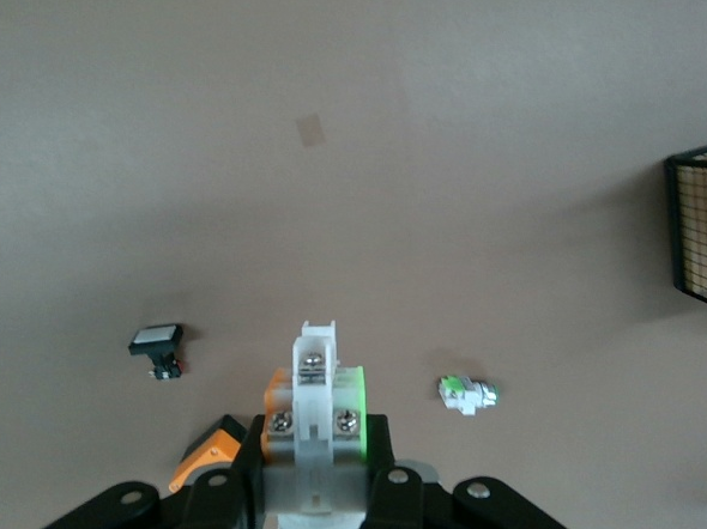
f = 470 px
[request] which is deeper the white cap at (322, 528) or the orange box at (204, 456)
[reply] The orange box.
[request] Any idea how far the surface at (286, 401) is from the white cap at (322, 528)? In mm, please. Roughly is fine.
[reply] 39 mm.
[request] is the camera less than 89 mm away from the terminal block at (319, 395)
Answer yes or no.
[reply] No.
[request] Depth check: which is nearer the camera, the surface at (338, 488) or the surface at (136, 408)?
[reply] The surface at (338, 488).
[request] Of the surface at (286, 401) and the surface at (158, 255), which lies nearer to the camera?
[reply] The surface at (286, 401).
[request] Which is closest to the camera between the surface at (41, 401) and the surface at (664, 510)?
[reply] The surface at (41, 401).
